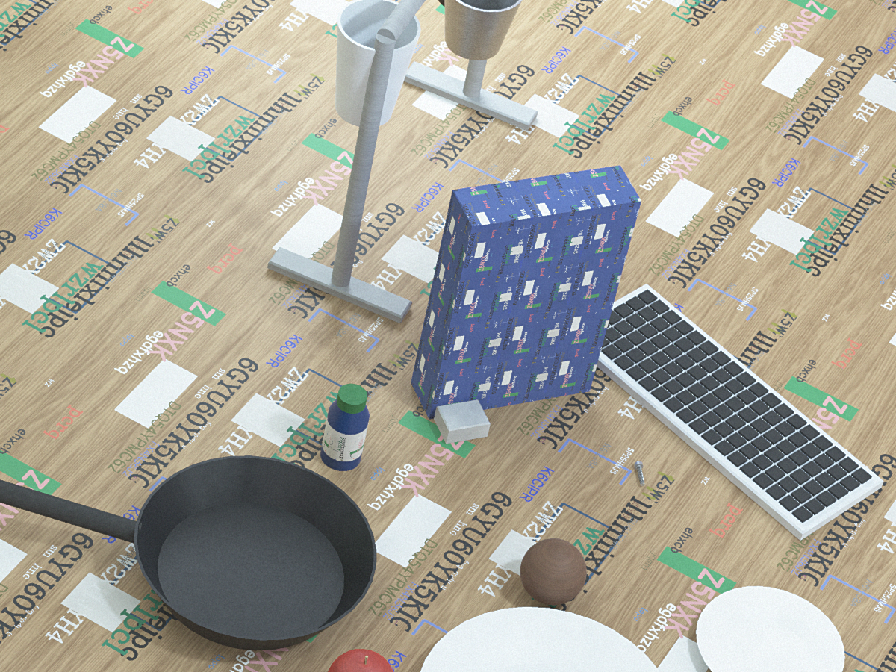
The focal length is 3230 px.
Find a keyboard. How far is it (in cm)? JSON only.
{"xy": [730, 415], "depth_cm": 344.7}
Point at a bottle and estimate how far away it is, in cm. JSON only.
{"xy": [346, 428], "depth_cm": 327.6}
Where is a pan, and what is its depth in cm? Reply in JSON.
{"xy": [240, 548], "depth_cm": 321.8}
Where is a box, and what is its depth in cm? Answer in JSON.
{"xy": [524, 288], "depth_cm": 329.5}
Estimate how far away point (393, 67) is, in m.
3.293
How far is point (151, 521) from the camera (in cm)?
319.0
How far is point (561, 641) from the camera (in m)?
3.187
